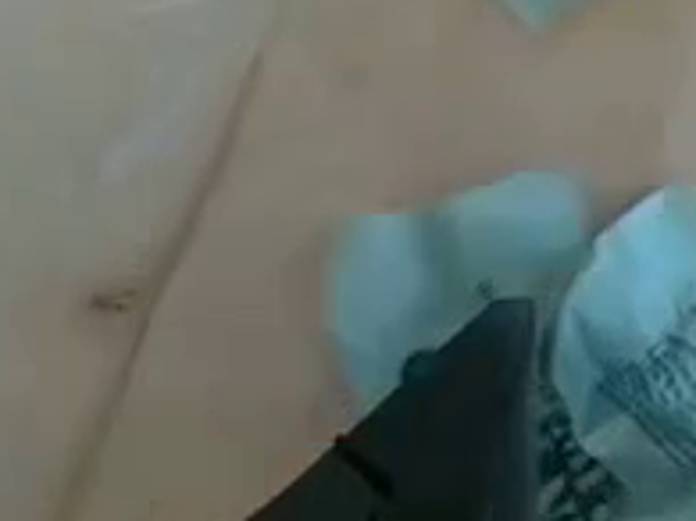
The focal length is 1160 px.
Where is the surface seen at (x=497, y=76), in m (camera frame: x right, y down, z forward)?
(0.017, -0.020, 0.126)

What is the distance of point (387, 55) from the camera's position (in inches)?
5.02

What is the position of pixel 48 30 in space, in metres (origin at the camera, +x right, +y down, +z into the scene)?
(-0.032, -0.025, 0.131)

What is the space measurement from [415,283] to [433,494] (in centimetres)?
5.2

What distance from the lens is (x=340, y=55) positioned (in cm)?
12.8

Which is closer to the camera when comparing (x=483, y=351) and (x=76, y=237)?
(x=483, y=351)

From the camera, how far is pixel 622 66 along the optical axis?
0.125 metres

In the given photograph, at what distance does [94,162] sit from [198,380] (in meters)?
0.026

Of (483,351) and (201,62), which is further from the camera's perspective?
(201,62)

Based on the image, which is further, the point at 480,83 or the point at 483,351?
the point at 480,83

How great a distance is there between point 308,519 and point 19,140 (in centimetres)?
7.4

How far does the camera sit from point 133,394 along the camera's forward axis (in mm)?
127

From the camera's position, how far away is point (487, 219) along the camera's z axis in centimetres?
12.2

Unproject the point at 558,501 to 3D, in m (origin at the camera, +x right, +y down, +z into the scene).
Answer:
(0.021, 0.023, 0.113)

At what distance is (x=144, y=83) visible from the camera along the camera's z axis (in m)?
0.130

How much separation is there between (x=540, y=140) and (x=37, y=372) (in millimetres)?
58

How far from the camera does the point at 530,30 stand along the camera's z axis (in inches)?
4.96

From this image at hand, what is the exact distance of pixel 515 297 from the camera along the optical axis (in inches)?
4.26

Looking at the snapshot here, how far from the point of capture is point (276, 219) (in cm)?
12.7

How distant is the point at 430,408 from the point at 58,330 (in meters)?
0.057
